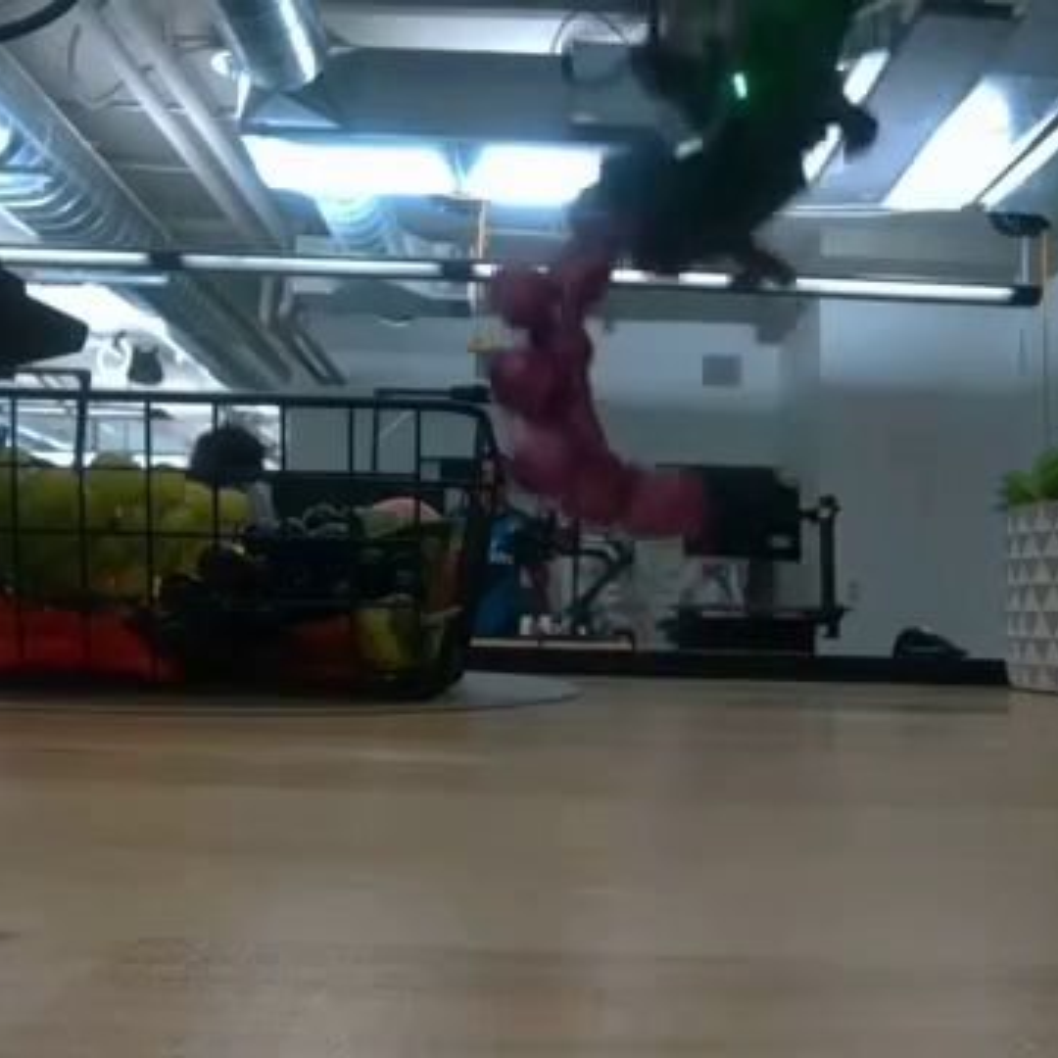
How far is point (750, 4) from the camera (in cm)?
47.2
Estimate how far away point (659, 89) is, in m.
0.532
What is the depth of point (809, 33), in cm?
46.6
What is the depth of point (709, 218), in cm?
51.8
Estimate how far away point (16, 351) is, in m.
0.355
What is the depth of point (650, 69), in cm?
52.4
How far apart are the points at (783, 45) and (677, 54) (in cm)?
7.6
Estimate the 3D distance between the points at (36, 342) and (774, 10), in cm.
36.4
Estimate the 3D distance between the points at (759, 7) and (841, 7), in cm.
3.9
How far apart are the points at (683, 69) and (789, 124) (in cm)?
6.9
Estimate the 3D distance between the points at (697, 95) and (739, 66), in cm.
3.5
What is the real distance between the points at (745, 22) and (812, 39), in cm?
3.6
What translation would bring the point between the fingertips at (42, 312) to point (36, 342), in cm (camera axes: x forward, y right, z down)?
2.3, -1.5, 0.6
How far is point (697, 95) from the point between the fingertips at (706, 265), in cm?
12.1
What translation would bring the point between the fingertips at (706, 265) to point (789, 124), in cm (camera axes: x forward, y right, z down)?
-11.6, 2.6, -4.3
